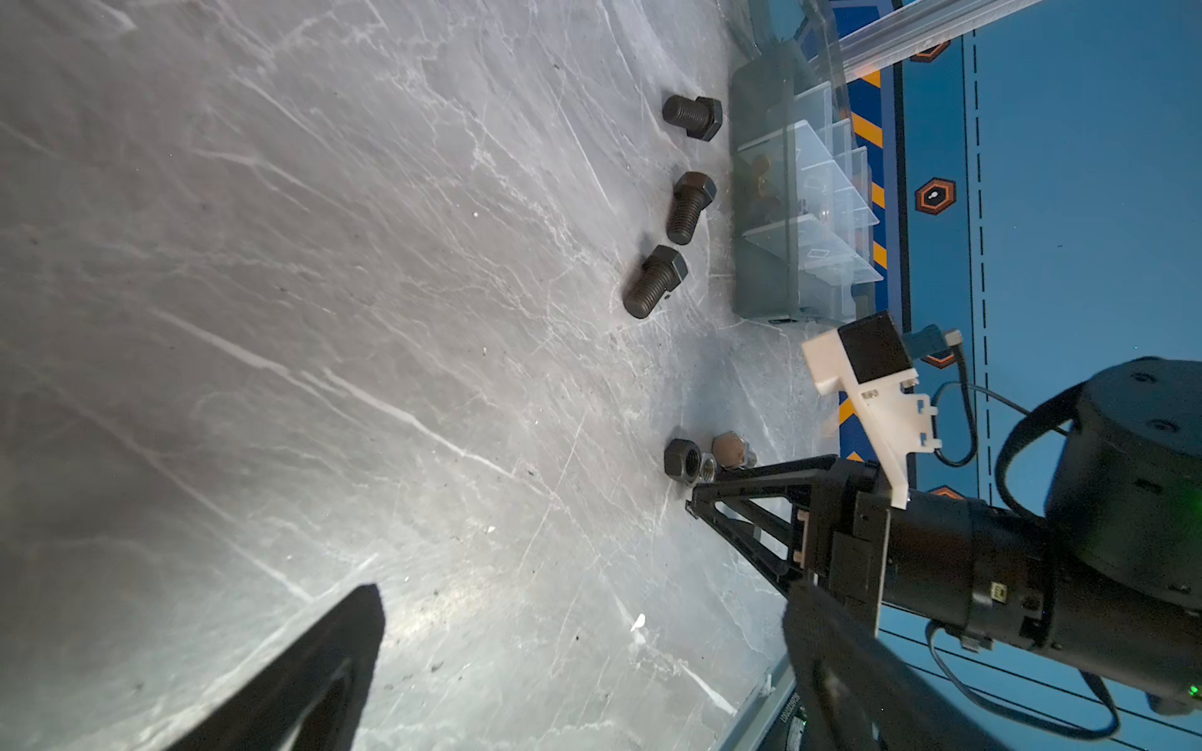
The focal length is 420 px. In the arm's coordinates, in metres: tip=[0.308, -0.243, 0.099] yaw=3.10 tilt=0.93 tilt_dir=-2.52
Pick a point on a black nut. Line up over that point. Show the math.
Black nut: pixel (682, 455)
Spot straight below the gripper: (409, 529)
Error right in the picture ≈ 0.167 m
Error up in the picture ≈ 0.009 m
Picture right, in the arm's axes = (cos(yaw), sin(yaw)) = (cos(3.10), sin(3.10)) = (-0.999, 0.042)
Picture up, in the arm's axes = (-sin(yaw), cos(yaw)) = (-0.042, -0.999)
Move = error right * picture right + error up * picture up = 0.167 * (-0.999, 0.042) + 0.009 * (-0.042, -0.999) = (-0.167, -0.002) m
Target = tip + move = (0.308, -0.243) + (-0.167, -0.002) = (0.141, -0.245) m
Distance to move = sqrt((-0.167)^2 + (-0.002)^2) = 0.167 m
Already lined up (within 0.02 m)? 0.167 >= 0.02, so no
